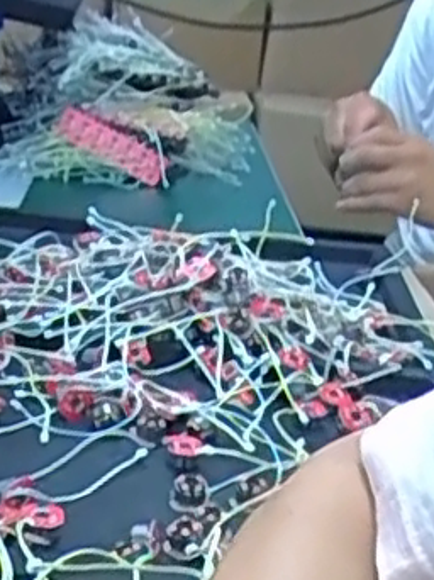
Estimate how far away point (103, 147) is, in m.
1.179
